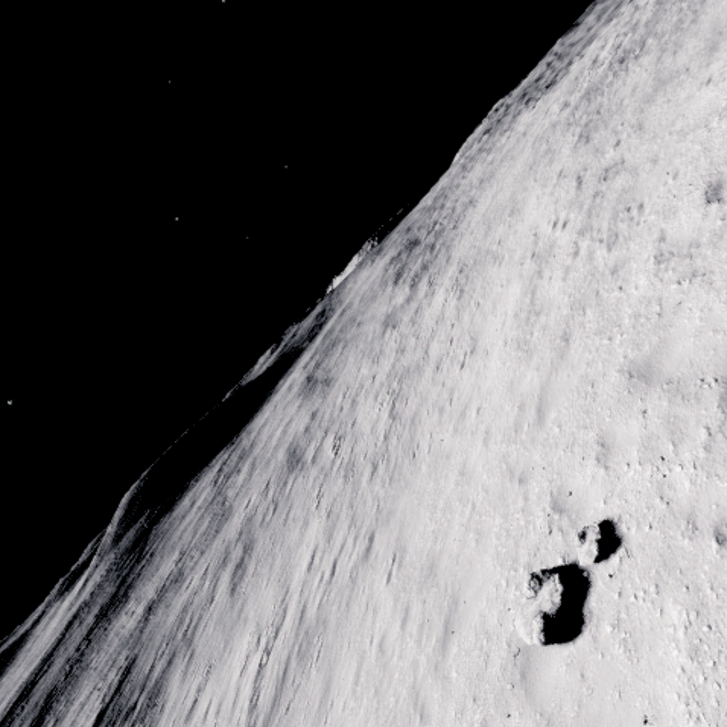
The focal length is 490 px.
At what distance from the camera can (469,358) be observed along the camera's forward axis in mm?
15558

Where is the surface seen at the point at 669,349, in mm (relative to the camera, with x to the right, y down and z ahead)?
(4045, -200, 6920)

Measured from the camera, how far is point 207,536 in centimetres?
4282

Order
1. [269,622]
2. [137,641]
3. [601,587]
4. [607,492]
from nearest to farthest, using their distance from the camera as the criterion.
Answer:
[601,587]
[607,492]
[269,622]
[137,641]

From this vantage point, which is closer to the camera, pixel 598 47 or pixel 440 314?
pixel 440 314

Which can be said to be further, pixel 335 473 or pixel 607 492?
pixel 335 473

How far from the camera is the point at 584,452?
7.59 metres

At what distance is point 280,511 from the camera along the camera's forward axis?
28883 mm

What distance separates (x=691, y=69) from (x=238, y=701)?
24.3 metres

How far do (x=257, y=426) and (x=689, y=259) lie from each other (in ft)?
189

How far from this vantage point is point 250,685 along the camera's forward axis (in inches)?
734

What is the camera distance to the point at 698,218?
783 cm

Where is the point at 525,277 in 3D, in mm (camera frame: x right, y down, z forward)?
(4629, -2509, 14615)

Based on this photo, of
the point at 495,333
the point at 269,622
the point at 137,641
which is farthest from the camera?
the point at 137,641

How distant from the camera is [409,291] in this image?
3447 cm

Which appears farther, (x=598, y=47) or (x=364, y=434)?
(x=598, y=47)

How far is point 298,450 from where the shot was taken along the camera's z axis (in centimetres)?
3417

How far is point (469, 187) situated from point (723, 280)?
39.6 metres

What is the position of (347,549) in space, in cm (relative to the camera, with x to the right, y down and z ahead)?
(-61, 634, 1674)

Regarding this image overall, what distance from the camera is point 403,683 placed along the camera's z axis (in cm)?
946

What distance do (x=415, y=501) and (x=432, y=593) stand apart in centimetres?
351

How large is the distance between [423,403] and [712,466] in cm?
1213

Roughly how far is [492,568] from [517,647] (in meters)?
1.64
